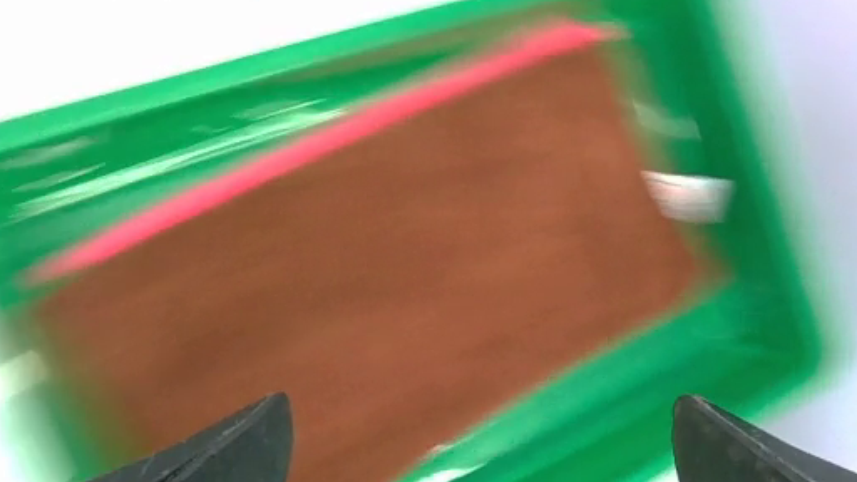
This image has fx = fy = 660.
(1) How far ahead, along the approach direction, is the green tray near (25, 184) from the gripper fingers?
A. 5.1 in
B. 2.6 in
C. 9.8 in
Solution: A. 5.1 in
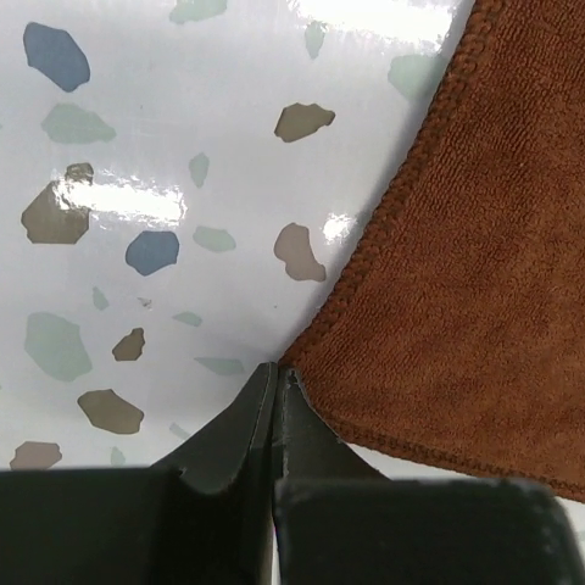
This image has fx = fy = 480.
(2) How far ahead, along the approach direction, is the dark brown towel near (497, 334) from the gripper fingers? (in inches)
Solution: 0.3 in.
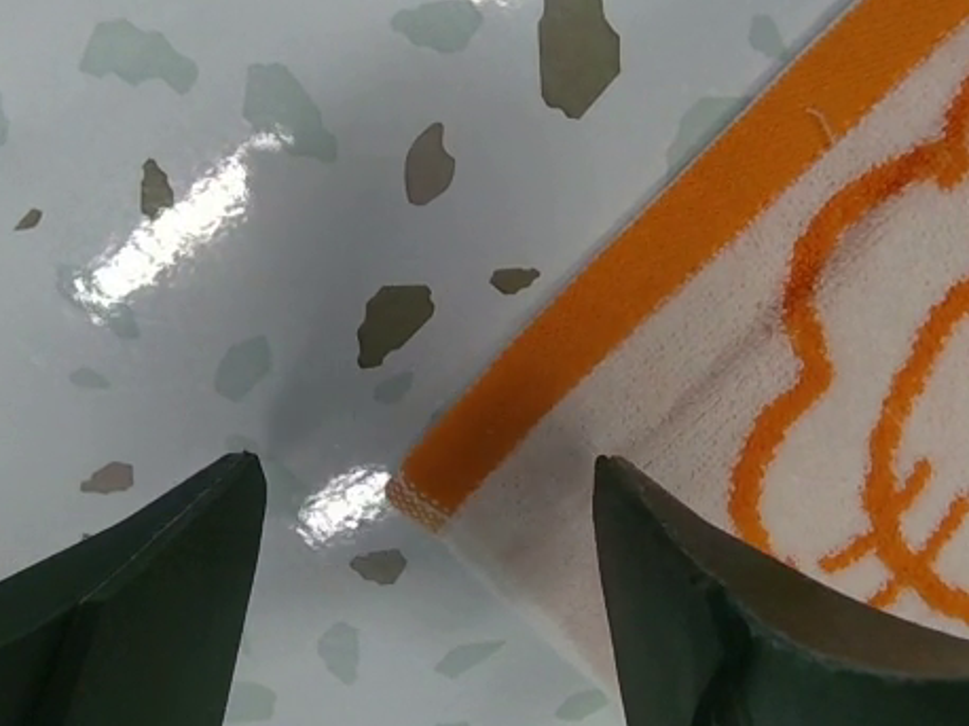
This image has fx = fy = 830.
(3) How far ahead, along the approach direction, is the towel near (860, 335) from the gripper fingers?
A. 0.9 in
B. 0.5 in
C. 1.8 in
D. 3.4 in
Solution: A. 0.9 in
